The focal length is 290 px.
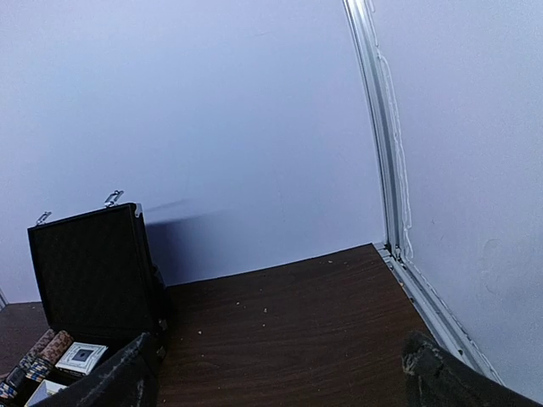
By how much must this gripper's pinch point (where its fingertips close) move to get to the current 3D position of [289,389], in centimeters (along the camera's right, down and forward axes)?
(1.5, 16.4, 19.4)

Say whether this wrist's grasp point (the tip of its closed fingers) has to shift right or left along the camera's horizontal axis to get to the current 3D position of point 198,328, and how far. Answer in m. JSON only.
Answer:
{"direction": "left", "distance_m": 0.126}

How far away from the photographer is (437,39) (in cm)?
23.5

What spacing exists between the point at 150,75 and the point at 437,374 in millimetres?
541

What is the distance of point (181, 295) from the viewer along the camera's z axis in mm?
529

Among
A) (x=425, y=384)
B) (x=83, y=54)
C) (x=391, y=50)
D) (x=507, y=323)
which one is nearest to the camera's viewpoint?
(x=425, y=384)

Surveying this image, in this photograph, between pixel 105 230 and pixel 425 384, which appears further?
pixel 105 230

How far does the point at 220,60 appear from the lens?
43.8 centimetres

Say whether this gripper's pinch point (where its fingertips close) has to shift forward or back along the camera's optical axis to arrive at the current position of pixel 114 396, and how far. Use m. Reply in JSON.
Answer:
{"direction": "back", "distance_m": 0.031}

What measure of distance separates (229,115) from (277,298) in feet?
1.04

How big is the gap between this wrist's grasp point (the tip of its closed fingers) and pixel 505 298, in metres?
0.26

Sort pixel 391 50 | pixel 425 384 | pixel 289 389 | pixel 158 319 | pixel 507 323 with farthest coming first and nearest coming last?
pixel 158 319
pixel 391 50
pixel 289 389
pixel 507 323
pixel 425 384

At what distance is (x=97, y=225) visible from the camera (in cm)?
39.5

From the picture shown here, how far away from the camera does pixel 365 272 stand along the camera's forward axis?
46.3 cm

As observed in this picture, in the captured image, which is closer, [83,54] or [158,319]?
[158,319]

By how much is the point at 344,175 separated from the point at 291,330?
0.27m

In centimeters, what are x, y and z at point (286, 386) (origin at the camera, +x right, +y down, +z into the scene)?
(1.3, 21.7, 29.1)

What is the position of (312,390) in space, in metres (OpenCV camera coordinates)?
(0.042, 0.215, 0.278)

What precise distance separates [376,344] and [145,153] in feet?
1.59

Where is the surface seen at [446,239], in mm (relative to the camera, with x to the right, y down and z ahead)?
(225, 50, 331)

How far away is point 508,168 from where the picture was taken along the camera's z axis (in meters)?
0.19

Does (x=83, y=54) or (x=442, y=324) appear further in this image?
(x=83, y=54)

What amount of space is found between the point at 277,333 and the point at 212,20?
50.9cm

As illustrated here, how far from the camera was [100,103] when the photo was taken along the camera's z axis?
45.9 cm

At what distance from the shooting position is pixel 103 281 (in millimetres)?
400

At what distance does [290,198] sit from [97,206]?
40.1 cm

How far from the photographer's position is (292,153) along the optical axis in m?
0.49
